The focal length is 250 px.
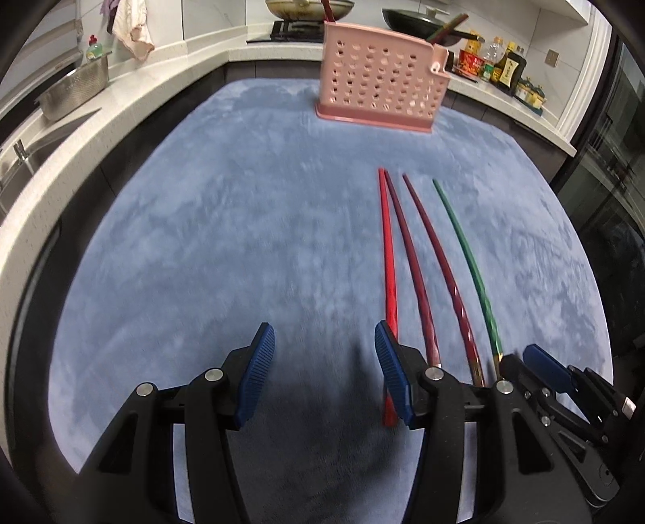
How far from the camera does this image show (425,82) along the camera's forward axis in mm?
254

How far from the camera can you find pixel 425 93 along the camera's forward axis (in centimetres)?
27.2

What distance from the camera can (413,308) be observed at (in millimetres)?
173

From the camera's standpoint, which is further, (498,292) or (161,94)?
(161,94)

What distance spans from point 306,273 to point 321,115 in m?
0.255

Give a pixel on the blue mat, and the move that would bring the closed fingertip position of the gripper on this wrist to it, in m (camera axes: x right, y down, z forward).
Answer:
(241, 225), offset (-0.068, -0.065, 0.067)

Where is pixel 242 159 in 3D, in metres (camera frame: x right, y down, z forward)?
(-0.089, -0.113, 0.247)

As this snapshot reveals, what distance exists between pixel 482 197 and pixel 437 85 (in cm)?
17.5

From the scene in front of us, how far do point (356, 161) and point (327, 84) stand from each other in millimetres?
129

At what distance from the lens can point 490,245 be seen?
216 millimetres

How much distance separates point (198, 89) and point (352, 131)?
1.329 ft

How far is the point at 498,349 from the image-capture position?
0.156 m

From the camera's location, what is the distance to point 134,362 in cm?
12.8

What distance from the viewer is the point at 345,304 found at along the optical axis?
17.0 cm

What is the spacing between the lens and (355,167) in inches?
9.97

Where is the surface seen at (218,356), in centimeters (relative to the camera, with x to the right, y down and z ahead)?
(-6.8, 6.2, 14.2)

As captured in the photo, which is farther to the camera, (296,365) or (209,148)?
(209,148)

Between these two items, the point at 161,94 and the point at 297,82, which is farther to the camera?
the point at 297,82
